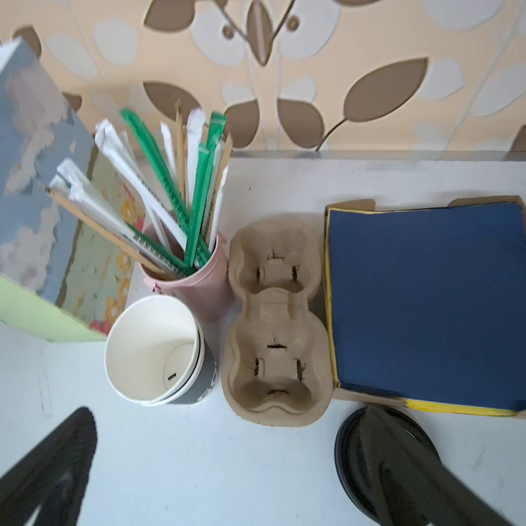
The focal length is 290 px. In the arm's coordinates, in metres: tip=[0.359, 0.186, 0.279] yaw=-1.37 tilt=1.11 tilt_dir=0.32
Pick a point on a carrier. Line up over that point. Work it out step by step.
Carrier: at (275, 319)
Spot straight below the gripper: (283, 464)
Offset right in the picture ~ 0.011 m (measured parallel to the ground, though from here the point appears left of the landing spot)
Offset up in the picture ~ 0.115 m
Picture right, in the arm's axes = (cos(yaw), sin(yaw)) = (cos(-1.37), sin(-1.37)) = (0.199, -0.980)
Picture up, in the arm's axes = (-sin(yaw), cos(yaw)) = (0.980, 0.199)
Move = offset right * picture right + offset up * picture up = 0.011 * (0.199, -0.980) + 0.115 * (0.980, 0.199) = (0.115, 0.012) m
Target = tip + move = (0.359, 0.186) + (0.115, 0.012) = (0.474, 0.198) m
Length of the move = sqrt(0.115**2 + 0.012**2) = 0.116 m
Already lined up (within 0.02 m)? 0.116 >= 0.02, so no
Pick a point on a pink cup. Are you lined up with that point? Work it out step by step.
Pink cup: at (207, 292)
Spot straight below the gripper: (283, 464)
Offset right in the picture ~ -0.062 m
Offset up in the picture ~ 0.151 m
Picture right, in the arm's axes = (cos(yaw), sin(yaw)) = (cos(-1.37), sin(-1.37)) = (0.199, -0.980)
Picture up, in the arm's axes = (-sin(yaw), cos(yaw)) = (0.980, 0.199)
Move = offset right * picture right + offset up * picture up = -0.062 * (0.199, -0.980) + 0.151 * (0.980, 0.199) = (0.136, 0.091) m
Target = tip + move = (0.359, 0.186) + (0.136, 0.091) = (0.495, 0.277) m
Length of the move = sqrt(0.136**2 + 0.091**2) = 0.164 m
Lined up (within 0.02 m)? 0.164 >= 0.02, so no
